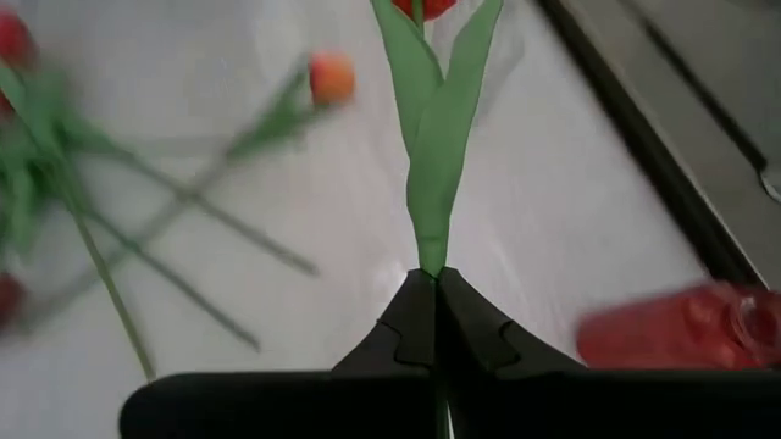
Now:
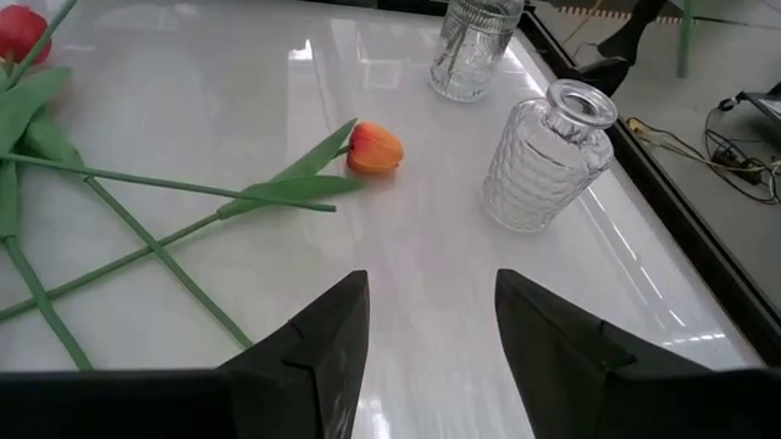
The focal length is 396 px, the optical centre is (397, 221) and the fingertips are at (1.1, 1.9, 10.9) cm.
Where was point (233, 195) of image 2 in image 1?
[231, 144]
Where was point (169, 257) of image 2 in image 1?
[201, 200]
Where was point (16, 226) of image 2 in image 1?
[91, 202]
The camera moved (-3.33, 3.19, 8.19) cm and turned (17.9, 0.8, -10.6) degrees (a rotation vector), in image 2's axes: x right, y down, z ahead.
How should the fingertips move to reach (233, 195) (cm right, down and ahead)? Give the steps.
In image 1: (231, 144)
Lens distortion: small
With the camera's turn undone = (231, 144) rotated by (-17.9, -0.8, 10.6) degrees = (234, 239)
Disparity in y = 239 − 195 = 44 px
Pixels from centre = 239 − 221 = 18 px
Depth = (focal length × move down − pixels from centre × move ahead) ÷ disparity = (396 × 3.19 − 18 × 8.19) ÷ 44 = (1263.24 − 147.42) ÷ 44 = 1115.82 ÷ 44 = 25.4 cm
Right of the camera = (x − centre x) × depth ÷ focal length = (233 − 397) × 25.4 ÷ 396 = -10.5 cm
Down from the camera = (y − centre y) × depth ÷ focal length = (195 − 221) × 25.4 ÷ 396 = -1.7 cm
Offset = (right, down, depth) − fingertips = (-10.5, -1.7, 25.4) − (1.1, 1.9, 10.9) = (-11.6, -3.6, 14.5) cm
Would the fingertips close on that exact spot? no
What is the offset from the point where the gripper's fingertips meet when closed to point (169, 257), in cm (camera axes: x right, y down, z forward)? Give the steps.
In image 1: (201, 200)
Lens distortion: small, but the shift is too small to rely on once the turn is undone
Depth ≈ 23.0 cm
Right of the camera ≈ -13.4 cm
Down from the camera ≈ 2.2 cm
Offset = (right, down, depth) − fingertips = (-13.4, 2.2, 23.0) − (1.1, 1.9, 10.9) = (-14.5, 0.3, 12.1) cm
Would the fingertips close on that exact spot? no
